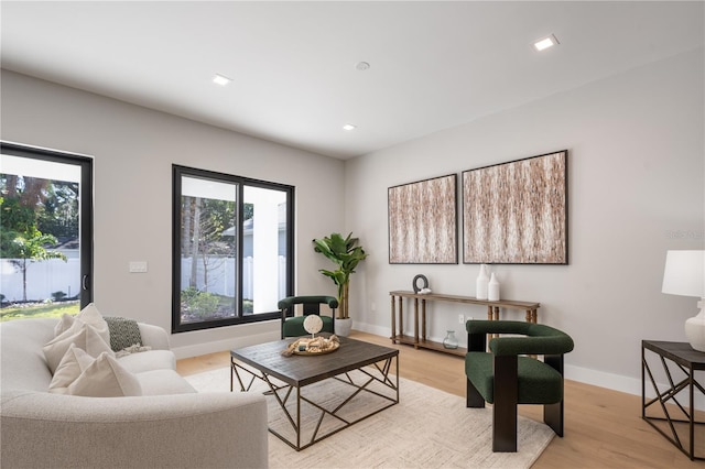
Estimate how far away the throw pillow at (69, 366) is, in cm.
141.6
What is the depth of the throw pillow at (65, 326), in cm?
216.0
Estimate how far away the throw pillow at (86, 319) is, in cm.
239.8
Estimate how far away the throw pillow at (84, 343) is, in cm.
190.7
